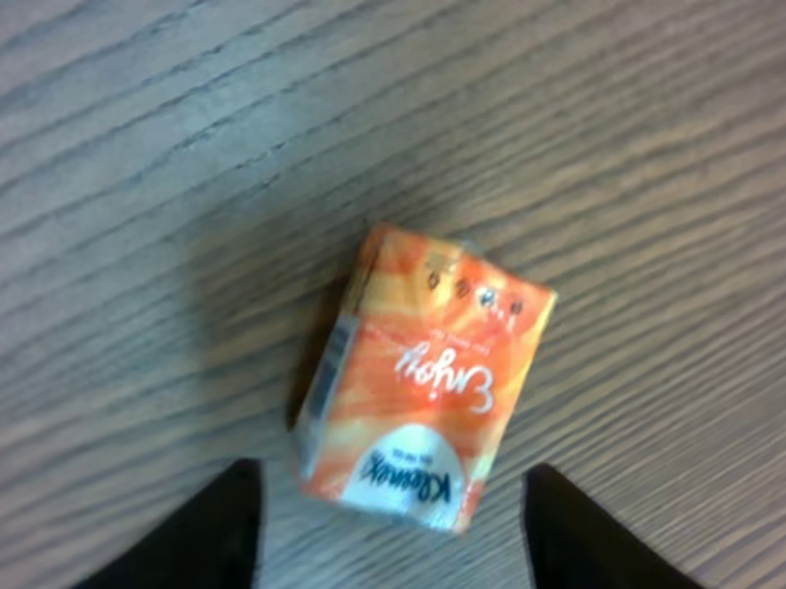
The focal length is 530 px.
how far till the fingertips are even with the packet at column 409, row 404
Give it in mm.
46
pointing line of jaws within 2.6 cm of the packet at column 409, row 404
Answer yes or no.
yes
